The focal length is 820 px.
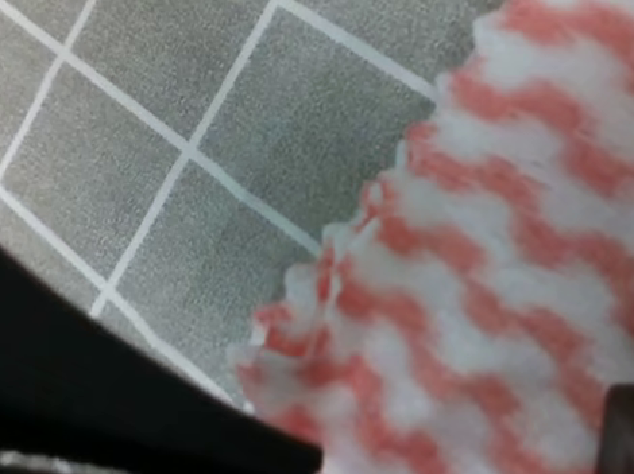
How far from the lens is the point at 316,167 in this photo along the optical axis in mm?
172

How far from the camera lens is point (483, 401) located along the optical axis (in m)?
0.132

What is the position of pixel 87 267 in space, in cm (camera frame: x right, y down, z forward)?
(-5.5, 0.7, 19.7)

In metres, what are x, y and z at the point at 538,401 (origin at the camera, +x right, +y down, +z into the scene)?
(0.035, 0.026, 0.129)

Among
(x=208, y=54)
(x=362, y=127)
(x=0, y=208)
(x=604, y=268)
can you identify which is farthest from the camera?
(x=0, y=208)

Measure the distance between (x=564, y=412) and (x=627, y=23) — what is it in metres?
0.067

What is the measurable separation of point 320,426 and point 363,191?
0.167 feet

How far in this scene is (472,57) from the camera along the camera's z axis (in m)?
0.156

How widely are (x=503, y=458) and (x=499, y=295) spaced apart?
2.6 cm

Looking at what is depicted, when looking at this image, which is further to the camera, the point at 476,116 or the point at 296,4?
the point at 296,4

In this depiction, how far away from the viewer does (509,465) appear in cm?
12.8

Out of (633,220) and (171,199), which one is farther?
(171,199)

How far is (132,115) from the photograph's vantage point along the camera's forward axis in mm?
196

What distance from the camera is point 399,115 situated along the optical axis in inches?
6.46

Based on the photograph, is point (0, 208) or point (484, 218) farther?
point (0, 208)

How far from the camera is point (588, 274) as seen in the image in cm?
13.3

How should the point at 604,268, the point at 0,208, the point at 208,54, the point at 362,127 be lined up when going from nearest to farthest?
the point at 604,268 → the point at 362,127 → the point at 208,54 → the point at 0,208

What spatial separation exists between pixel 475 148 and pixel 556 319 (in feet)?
0.112

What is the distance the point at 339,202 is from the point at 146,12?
70mm

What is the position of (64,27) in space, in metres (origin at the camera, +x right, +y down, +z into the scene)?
(-0.063, -0.052, 0.210)

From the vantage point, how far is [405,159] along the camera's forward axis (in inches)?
5.84

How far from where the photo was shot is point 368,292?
5.49 inches
